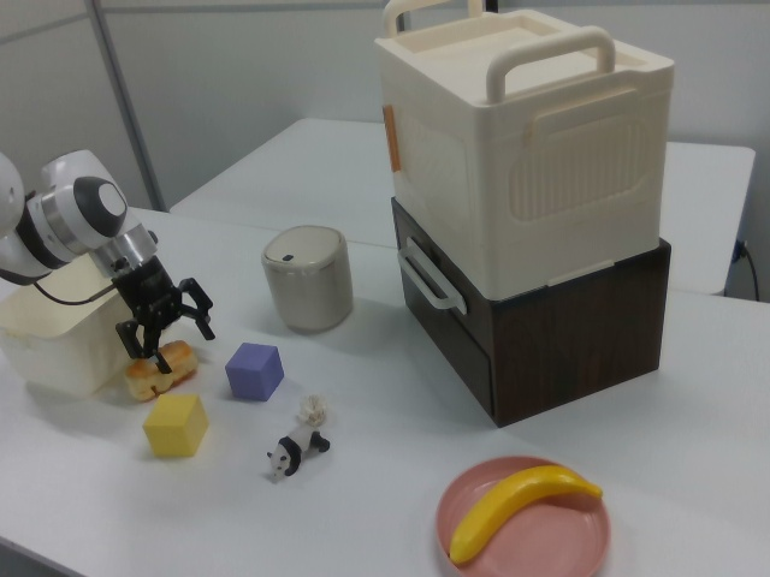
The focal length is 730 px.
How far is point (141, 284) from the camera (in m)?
1.078
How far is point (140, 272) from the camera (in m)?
1.075
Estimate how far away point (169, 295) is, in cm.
113.0
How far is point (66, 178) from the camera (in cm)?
97.7
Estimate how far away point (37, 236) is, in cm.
94.4
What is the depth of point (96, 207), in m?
0.956
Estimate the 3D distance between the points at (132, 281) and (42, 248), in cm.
15.1
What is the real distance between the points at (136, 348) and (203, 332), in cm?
12.5
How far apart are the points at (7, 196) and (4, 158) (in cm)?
4.8
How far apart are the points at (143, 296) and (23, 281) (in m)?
0.165
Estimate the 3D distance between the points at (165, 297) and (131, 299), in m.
0.055
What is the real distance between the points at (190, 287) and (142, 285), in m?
0.093
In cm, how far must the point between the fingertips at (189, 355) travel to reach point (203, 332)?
4.6
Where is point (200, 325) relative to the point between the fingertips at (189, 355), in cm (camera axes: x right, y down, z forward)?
1.2, -4.7, 1.9
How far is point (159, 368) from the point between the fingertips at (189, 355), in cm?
5.9
